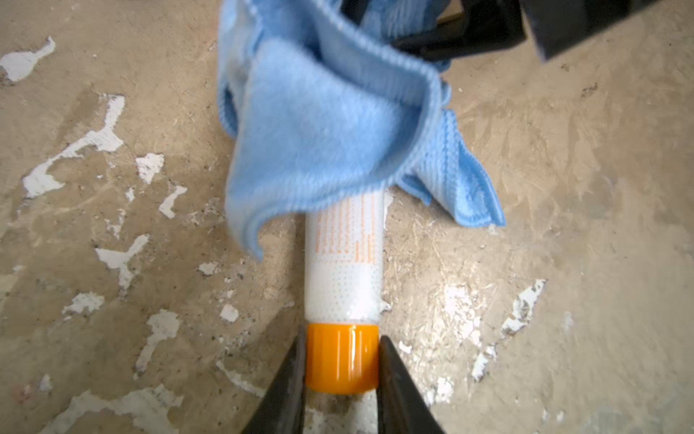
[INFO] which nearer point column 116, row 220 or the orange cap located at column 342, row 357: The orange cap located at column 342, row 357
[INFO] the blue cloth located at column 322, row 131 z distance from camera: 3 in
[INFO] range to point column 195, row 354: 4 in
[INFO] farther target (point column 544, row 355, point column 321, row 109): Point column 544, row 355
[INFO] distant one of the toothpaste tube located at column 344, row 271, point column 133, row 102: Point column 133, row 102
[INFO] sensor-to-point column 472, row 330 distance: 5 in
